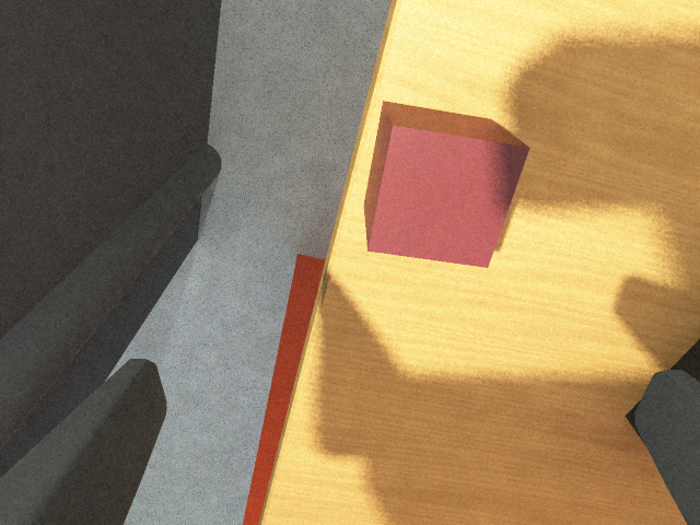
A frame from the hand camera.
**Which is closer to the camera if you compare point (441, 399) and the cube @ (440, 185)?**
The cube @ (440, 185)

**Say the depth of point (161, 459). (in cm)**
Around 152.2 centimetres

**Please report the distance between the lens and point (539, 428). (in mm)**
Around 283 millimetres

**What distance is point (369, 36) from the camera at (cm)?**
Around 91.5 centimetres

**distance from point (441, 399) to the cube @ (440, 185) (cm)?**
Around 15.8 centimetres

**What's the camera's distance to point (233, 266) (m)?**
Around 1.167 metres

